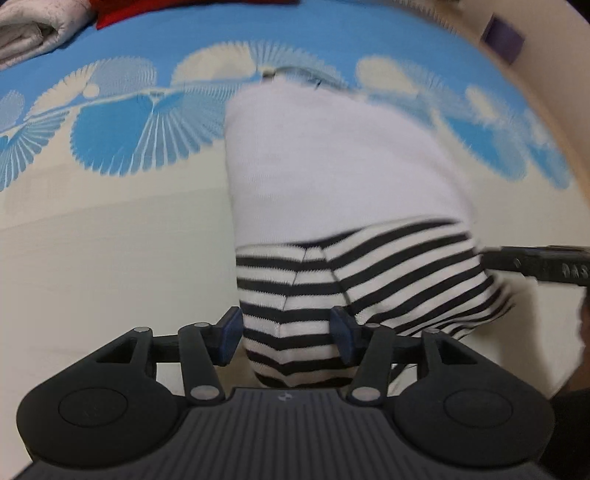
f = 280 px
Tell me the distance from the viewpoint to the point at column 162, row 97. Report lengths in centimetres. 30 cm
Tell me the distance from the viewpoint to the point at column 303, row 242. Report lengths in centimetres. 17 cm
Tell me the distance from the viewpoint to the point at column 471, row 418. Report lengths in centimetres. 4 cm
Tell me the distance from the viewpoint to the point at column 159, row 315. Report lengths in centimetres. 20 cm
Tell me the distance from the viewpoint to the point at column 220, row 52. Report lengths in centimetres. 36 cm
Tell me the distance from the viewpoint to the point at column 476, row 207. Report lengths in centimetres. 32 cm
